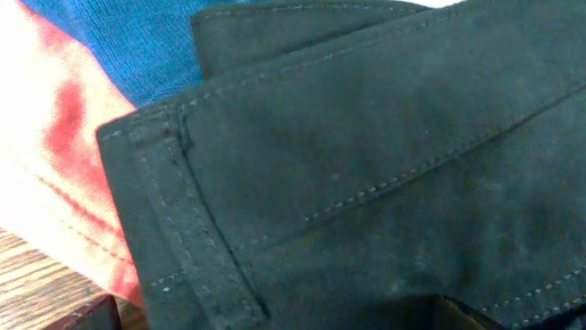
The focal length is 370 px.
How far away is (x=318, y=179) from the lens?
0.332 feet

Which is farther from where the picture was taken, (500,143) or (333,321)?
(500,143)

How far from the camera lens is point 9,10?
0.388 feet

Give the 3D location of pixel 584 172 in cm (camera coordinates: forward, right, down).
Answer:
(12.2, 9.5, 0.3)

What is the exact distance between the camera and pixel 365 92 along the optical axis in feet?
0.357

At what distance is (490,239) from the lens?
0.110 meters

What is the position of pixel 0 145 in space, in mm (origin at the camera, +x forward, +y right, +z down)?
(103, -84, -6)

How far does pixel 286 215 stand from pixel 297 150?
0.018m

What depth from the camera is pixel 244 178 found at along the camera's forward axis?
97 millimetres

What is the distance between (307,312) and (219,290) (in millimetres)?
23

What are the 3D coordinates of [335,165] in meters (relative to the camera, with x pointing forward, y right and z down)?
(0.103, 0.012, 0.000)

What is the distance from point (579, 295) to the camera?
10.8 centimetres

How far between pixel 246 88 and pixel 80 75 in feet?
0.198

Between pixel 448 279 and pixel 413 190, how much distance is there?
27 mm

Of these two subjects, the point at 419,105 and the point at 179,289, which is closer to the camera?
the point at 179,289

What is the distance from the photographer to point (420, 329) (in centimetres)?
10.0

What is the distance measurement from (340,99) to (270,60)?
2.3 centimetres

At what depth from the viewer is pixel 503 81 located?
12.3 centimetres

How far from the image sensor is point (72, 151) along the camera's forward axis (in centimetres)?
10.9

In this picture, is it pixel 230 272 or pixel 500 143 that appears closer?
pixel 230 272
